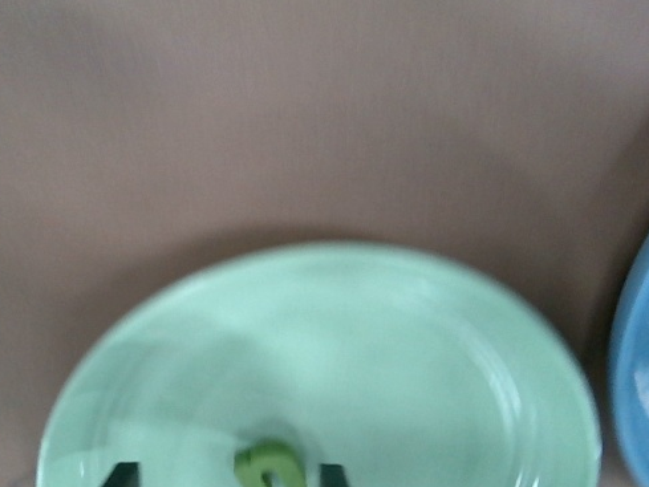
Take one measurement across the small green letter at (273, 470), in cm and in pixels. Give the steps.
True span: about 2.4 cm
Opposite edges: (239, 483), (300, 461)
Span in the image = sqrt((300 - 239)^2 + (483 - 461)^2) = 65 px
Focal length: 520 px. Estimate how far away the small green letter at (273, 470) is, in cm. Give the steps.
Depth = focal length * true span / span in the image = 520 * 2.4 / 65 = 19.2 cm
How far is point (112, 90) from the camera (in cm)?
15.2
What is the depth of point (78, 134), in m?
0.16
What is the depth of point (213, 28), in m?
0.15
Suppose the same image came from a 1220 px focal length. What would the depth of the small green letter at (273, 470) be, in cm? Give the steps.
Depth = focal length * true span / span in the image = 1220 * 2.4 / 65 = 45.0 cm
